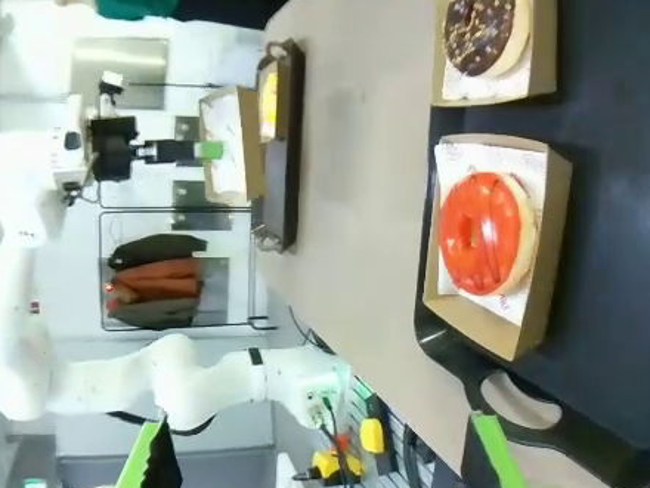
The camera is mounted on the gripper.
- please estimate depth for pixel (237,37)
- About 4330 millimetres.
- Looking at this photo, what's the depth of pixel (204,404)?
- About 1011 millimetres.
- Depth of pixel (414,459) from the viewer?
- About 809 millimetres.
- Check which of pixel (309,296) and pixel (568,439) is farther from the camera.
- Pixel (309,296).
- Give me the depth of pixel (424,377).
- About 525 millimetres.
